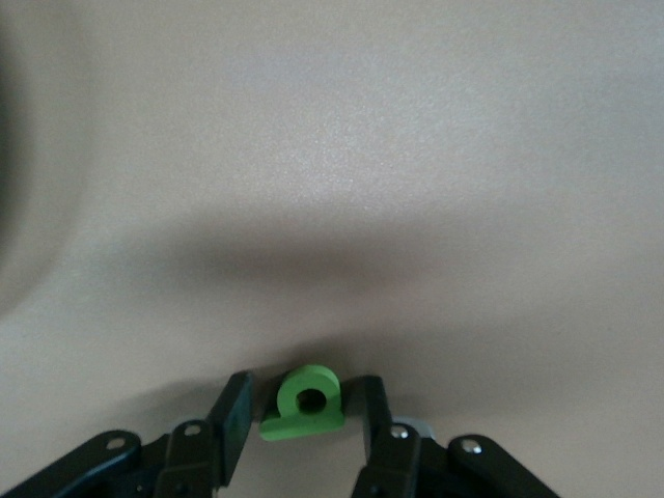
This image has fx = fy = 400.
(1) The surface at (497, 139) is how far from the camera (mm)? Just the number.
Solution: 148
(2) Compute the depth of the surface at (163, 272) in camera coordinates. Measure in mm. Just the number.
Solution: 154
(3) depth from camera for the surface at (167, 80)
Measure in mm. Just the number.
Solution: 147
